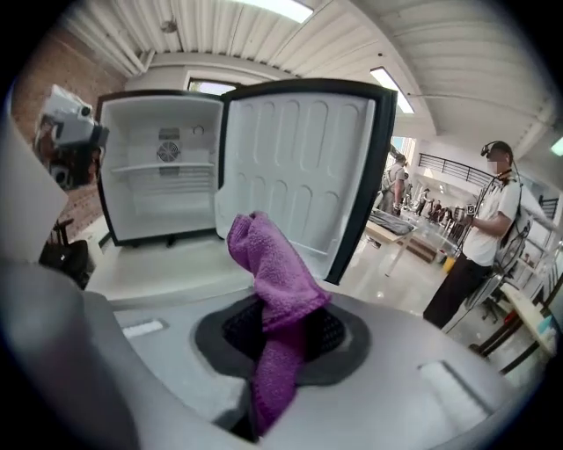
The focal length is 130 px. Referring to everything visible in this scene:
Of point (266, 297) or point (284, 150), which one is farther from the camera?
point (284, 150)

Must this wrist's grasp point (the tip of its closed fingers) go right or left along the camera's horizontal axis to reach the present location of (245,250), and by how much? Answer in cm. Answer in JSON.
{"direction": "left", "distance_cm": 2.5}

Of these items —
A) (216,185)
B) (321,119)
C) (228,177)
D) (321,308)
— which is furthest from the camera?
(216,185)

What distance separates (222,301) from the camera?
0.232 feet

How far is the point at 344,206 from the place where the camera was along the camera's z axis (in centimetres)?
24.5

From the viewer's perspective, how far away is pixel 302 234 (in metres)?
0.31

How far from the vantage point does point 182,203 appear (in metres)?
0.51

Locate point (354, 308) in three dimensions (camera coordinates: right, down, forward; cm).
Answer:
(4.2, 5.2, 6.8)

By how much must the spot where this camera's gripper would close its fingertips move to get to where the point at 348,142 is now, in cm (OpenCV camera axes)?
(12.1, -19.8, 10.2)

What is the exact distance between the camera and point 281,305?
0.08 m

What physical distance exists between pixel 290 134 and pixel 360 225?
231mm

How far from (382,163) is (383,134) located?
53mm

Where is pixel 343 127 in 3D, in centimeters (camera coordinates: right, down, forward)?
(10.6, -17.4, 20.4)

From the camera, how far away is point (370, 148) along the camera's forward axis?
0.19 metres

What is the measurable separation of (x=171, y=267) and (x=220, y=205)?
0.22 meters

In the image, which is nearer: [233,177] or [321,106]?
[321,106]

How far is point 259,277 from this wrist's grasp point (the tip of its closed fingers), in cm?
2.4

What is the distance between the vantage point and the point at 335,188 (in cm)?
24.5

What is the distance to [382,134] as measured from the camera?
17.5 cm

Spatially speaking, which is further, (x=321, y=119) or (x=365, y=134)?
(x=321, y=119)

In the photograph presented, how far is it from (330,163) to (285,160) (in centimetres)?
9.6

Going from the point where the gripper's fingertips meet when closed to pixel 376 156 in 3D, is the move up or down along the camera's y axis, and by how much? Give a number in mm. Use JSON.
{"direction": "up", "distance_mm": 169}

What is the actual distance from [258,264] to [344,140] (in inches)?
9.85

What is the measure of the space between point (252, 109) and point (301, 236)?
1.090ft

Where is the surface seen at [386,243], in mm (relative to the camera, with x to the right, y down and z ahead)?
(680, 137, 775)

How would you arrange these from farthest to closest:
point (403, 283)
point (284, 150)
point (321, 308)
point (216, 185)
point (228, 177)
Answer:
point (403, 283) > point (216, 185) > point (228, 177) > point (284, 150) > point (321, 308)

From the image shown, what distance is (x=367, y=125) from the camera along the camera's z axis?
17.7 cm
